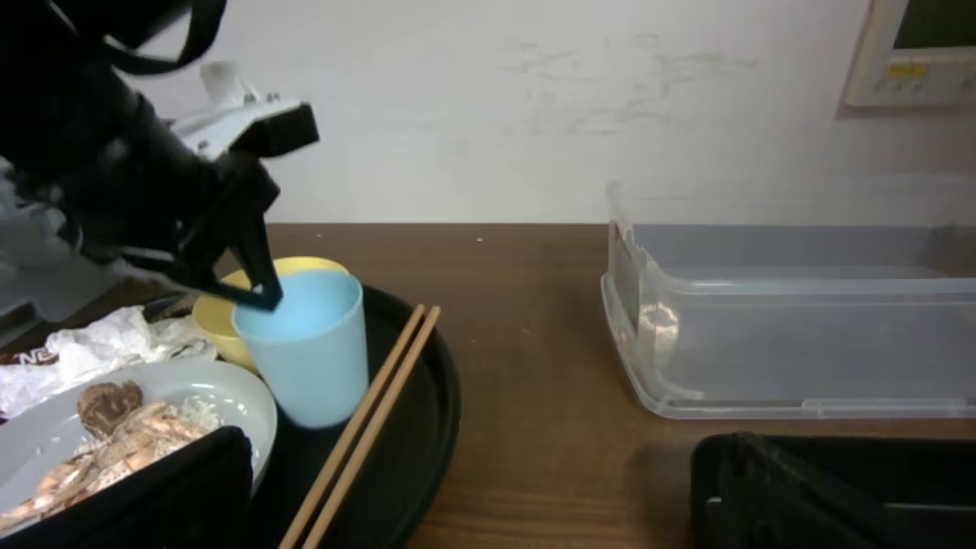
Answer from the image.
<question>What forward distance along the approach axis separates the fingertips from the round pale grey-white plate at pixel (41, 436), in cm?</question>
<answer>17.3 cm</answer>
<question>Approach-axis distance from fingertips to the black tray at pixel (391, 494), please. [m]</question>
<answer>0.133 m</answer>
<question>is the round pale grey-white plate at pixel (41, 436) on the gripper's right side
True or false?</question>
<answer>false</answer>
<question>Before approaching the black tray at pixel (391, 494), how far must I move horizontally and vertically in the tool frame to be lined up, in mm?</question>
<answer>54 mm left, 163 mm down</answer>
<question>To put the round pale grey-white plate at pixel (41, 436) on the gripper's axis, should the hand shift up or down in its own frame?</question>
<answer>down</answer>
